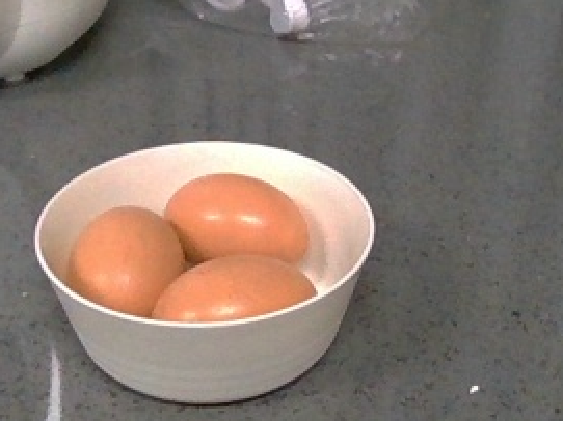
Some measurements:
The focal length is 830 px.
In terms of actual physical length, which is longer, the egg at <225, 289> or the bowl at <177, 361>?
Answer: bowl
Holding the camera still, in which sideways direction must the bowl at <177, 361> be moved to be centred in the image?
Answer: right
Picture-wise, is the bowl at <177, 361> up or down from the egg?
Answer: down
